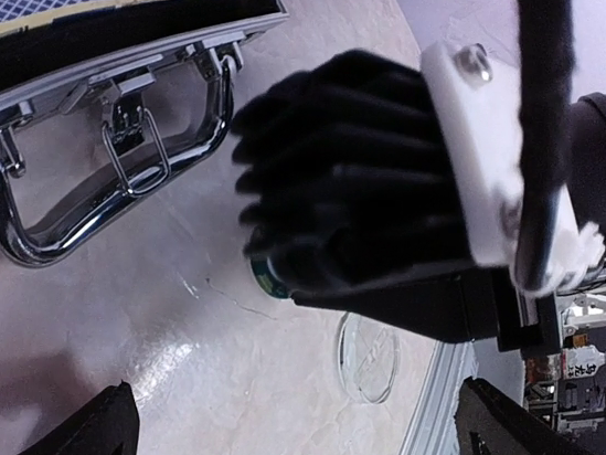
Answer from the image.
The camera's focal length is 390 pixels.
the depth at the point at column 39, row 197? The depth is 9.8 centimetres.
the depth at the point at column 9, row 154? The depth is 7.0 centimetres.
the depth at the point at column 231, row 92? The depth is 14.2 centimetres.
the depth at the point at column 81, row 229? The depth is 10.1 centimetres.
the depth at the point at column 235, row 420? The depth is 14.3 centimetres.
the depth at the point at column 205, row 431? The depth is 13.1 centimetres.
